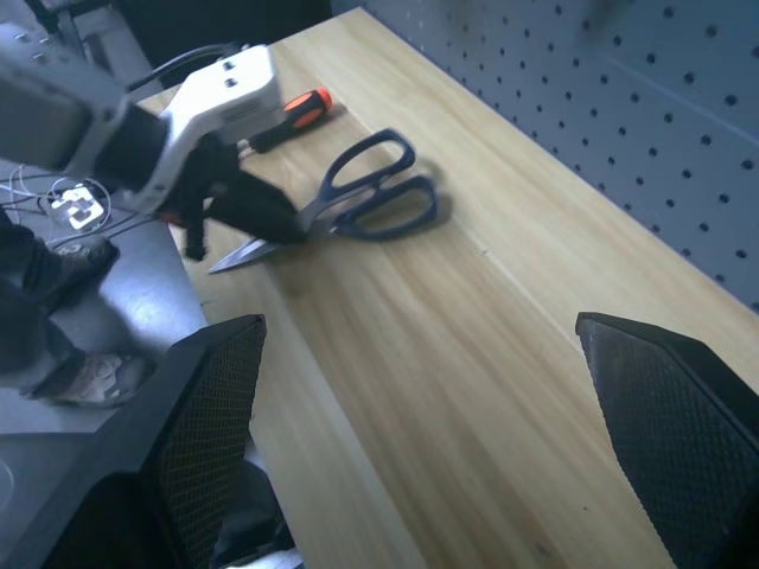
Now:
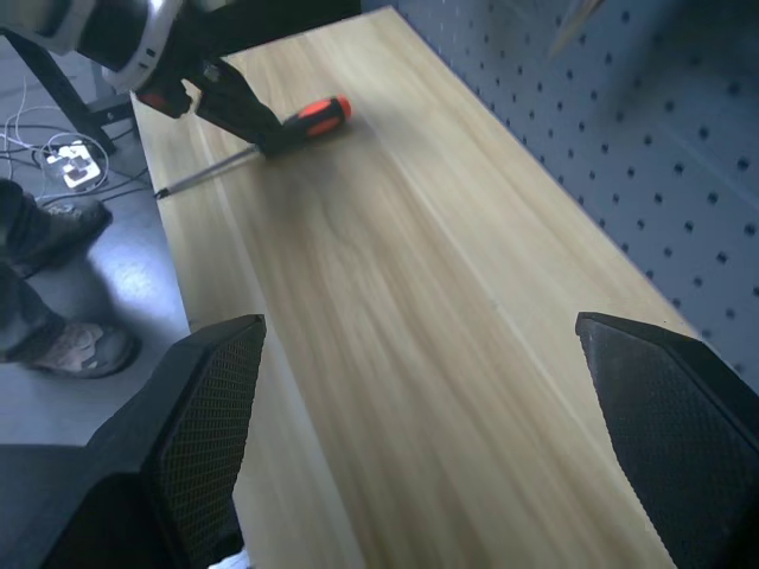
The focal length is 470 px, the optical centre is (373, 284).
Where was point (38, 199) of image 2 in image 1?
[48, 243]
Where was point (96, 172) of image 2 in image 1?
[100, 211]
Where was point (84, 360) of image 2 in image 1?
[107, 390]
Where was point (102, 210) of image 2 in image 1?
[109, 246]
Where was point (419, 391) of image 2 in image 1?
[423, 338]
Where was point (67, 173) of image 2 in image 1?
[72, 216]
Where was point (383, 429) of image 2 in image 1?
[393, 376]
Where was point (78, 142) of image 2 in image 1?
[80, 185]
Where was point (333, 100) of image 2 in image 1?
[314, 92]
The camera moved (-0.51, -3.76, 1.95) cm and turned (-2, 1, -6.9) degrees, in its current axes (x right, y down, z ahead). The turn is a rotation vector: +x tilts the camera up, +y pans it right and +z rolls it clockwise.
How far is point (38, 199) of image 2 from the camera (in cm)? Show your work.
In image 1: (48, 243)
Lens distortion: small
Corrected for the turn = (48, 243) rotated by (2, -1, 6.9) degrees = (42, 186)
Parallax in y = 186 - 199 = -13 px
Pixels from centre = 186 - 284 = -98 px
Depth = (focal length × move down - pixels from centre × move ahead) / parallax = (470 × (-3.76) - (-98) × 1.95) / (-13) = (-1767.2 - (-191.1)) / (-13) = -1576.1 / (-13) = 121.2 cm
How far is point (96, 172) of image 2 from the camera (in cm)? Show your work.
In image 1: (100, 211)
Lens distortion: small
Corrected for the turn = (100, 211) rotated by (2, -1, 6.9) degrees = (99, 160)
Parallax in y = 160 - 172 = -12 px
Pixels from centre = 160 - 284 = -124 px
Depth = (focal length × move down - pixels from centre × move ahead) / parallax = (470 × (-3.76) - (-124) × 1.95) / (-12) = (-1767.2 - (-241.8)) / (-12) = -1525.4 / (-12) = 127.1 cm
